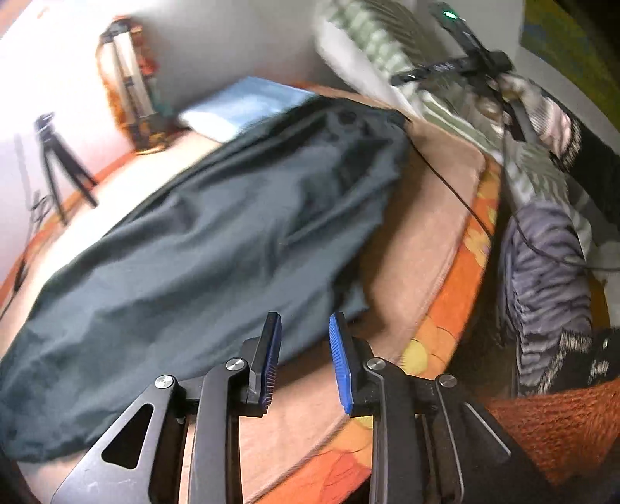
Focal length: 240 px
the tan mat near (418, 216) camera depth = 25.6cm
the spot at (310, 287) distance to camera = 18.1cm
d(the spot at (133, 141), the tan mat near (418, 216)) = 53.5cm
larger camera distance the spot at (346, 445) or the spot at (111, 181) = the spot at (111, 181)
